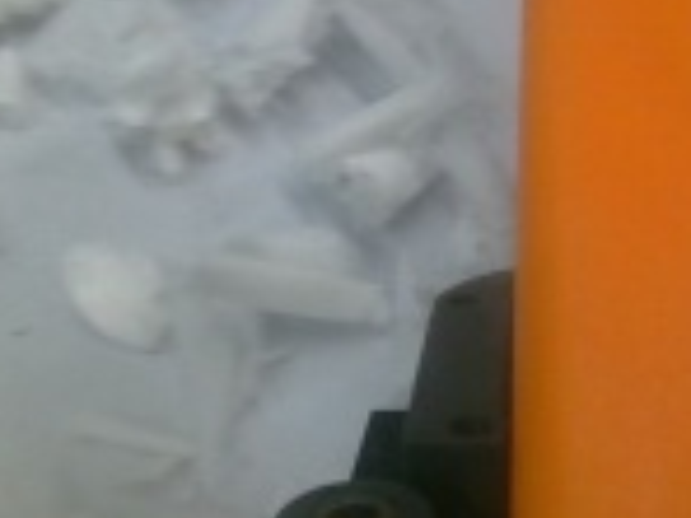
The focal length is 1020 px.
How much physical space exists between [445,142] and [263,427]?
6.1cm

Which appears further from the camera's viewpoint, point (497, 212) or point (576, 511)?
point (497, 212)

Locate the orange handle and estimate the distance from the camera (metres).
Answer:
[646,319], 0.076 metres

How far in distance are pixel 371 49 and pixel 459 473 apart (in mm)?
129

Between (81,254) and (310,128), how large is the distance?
0.04m

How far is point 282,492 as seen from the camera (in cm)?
14.3

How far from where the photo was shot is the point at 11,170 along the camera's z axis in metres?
0.18

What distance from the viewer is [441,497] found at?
0.258ft

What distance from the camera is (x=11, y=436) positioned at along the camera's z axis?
0.497 ft

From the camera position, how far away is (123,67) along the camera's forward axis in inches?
7.62

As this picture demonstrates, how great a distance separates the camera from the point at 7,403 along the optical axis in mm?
155

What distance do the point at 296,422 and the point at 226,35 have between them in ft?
0.27

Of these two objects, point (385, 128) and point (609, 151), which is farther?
point (385, 128)

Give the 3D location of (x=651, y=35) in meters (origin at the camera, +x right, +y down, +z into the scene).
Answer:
(0.026, -0.019, 0.085)

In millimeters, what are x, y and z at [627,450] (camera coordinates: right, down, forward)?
(21, 14, 73)

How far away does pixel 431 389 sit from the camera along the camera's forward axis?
0.09m

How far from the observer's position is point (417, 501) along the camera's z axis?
7.4 centimetres
